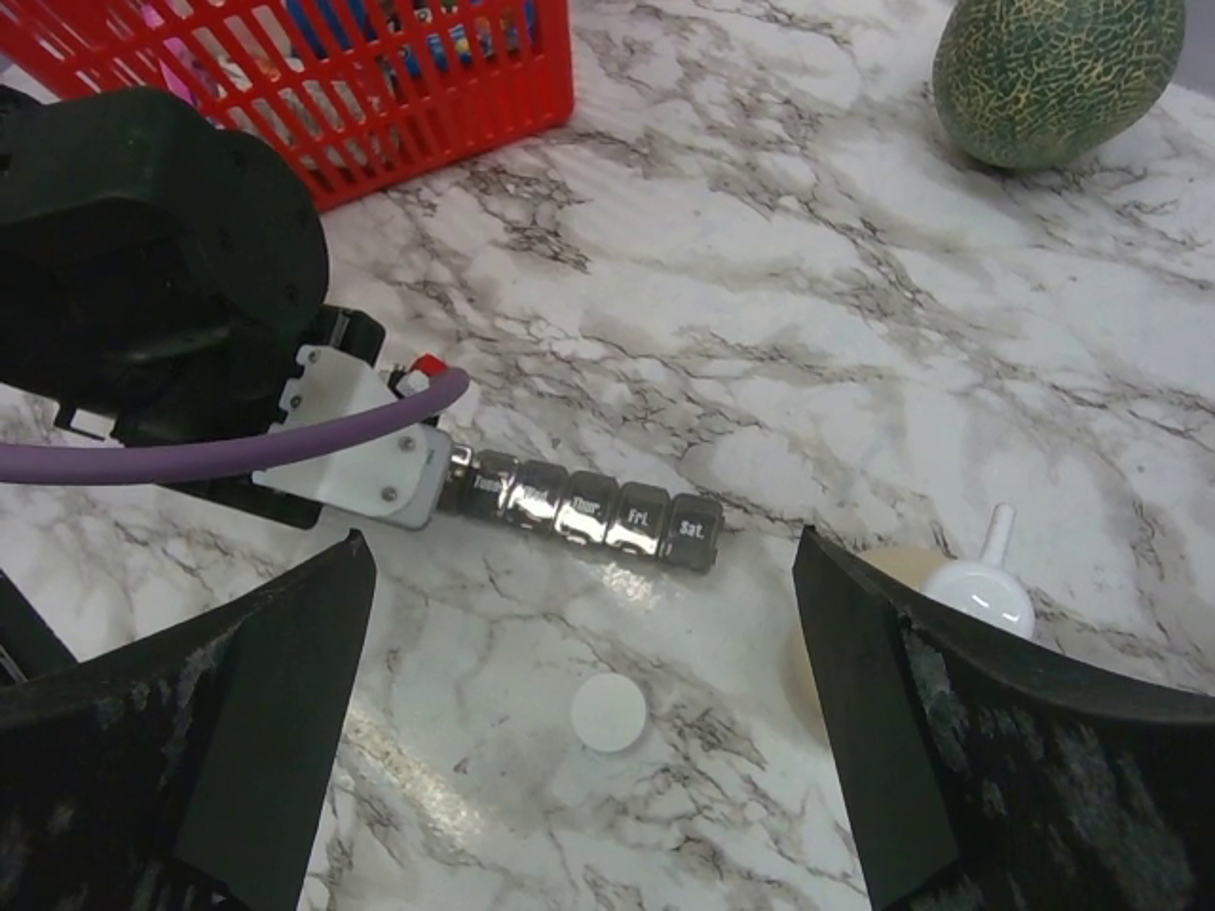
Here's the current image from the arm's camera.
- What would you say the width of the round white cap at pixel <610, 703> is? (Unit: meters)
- 0.038 meters, roughly.
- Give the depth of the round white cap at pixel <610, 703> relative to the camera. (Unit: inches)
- About 14.8 inches from the camera.
